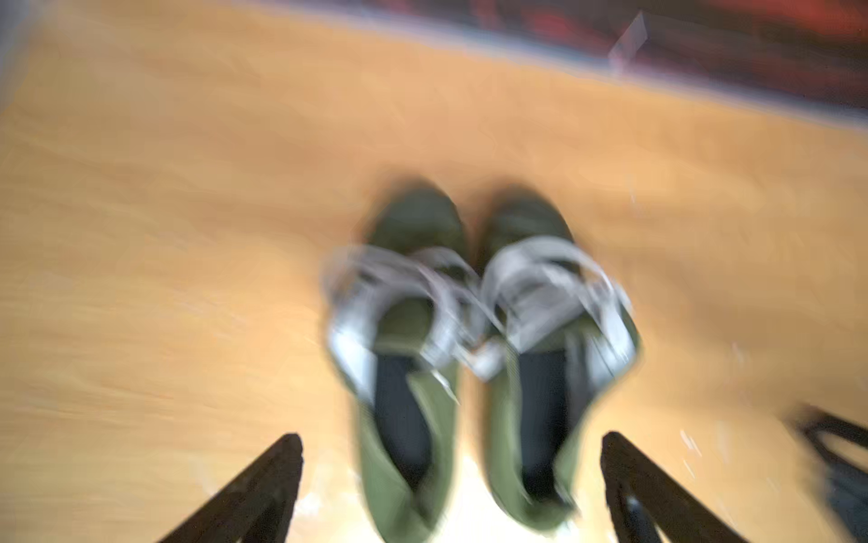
Say whether the arm needs to shift left or right to align with the black insole near (402,426). Use a full sentence.
In this image, the black insole near (402,426) sits on the gripper's left.
How much reach is still needed along the approach axis to get level with the black insole near (402,426)? Use a full sentence.
The forward distance from the fingertips along the gripper's pointing direction to the black insole near (402,426) is 89 mm.
Left/right offset of the shoe near (414,387) with respect to the end effector? Use a full sentence.
With respect to the gripper tips, the lateral displacement of the shoe near (414,387) is 21 mm left.
Determine the axial distance between the fingertips and the shoe near (414,387). Use a full sentence.
To be level with the shoe near (414,387), the gripper must still advance 102 mm.
